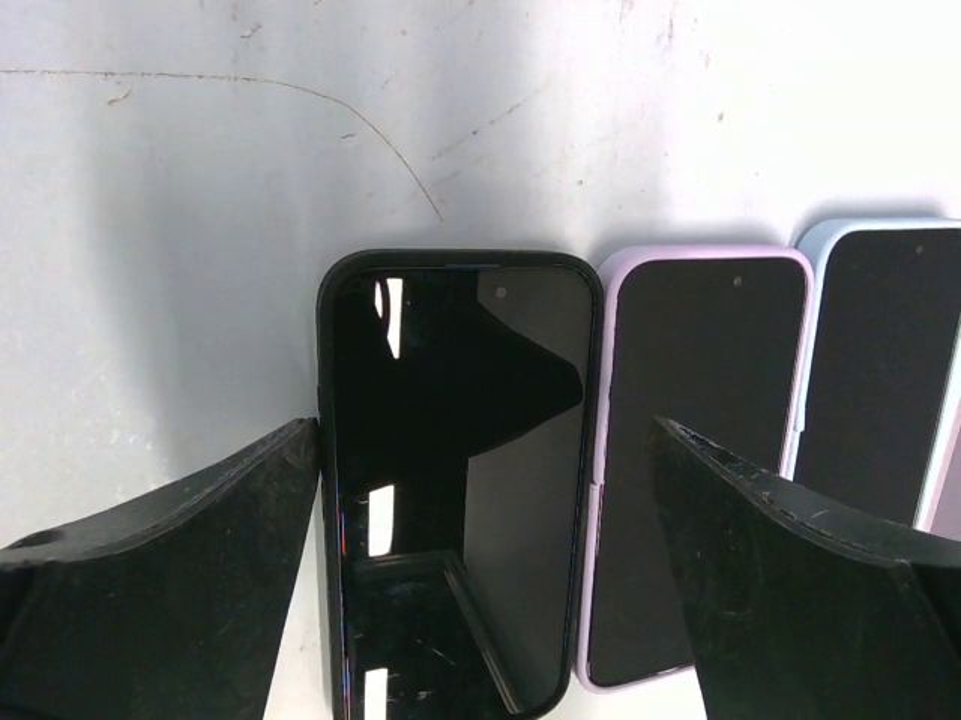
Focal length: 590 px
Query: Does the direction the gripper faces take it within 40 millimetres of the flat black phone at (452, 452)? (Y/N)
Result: Y
